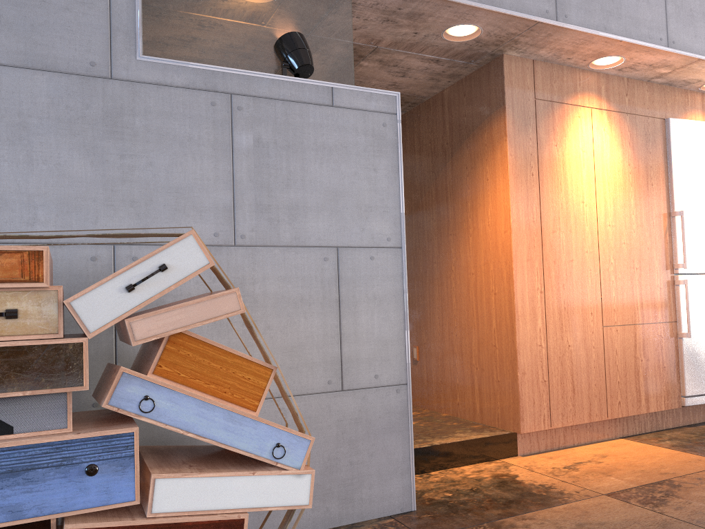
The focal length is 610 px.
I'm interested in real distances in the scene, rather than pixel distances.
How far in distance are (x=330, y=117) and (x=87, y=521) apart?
2.02 m

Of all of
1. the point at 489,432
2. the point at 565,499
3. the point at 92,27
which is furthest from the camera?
the point at 489,432

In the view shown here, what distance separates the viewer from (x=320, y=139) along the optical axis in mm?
2963

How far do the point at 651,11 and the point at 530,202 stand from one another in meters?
1.52

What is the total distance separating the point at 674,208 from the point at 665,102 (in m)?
0.86

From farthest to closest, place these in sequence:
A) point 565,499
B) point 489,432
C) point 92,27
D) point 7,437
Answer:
point 489,432, point 565,499, point 92,27, point 7,437

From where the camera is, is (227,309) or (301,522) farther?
(301,522)

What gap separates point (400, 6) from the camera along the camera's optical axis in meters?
3.43

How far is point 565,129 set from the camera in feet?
14.3

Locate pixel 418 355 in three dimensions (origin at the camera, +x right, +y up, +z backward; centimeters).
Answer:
(34, -66, -519)

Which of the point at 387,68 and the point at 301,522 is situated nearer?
the point at 301,522

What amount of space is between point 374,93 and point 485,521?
85.5 inches

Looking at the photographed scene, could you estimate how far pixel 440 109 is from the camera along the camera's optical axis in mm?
4838

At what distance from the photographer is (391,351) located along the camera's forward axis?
10.1 ft

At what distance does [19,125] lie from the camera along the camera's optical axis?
94.0 inches

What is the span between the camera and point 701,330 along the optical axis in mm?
4816

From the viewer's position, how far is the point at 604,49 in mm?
4139

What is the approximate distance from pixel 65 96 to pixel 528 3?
260 cm

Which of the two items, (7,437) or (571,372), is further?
(571,372)

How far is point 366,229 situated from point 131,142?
3.74 ft

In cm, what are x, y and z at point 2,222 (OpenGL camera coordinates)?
(-144, 21, -234)

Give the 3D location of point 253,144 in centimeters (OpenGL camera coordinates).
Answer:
(-58, 61, -281)

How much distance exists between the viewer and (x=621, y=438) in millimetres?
4476
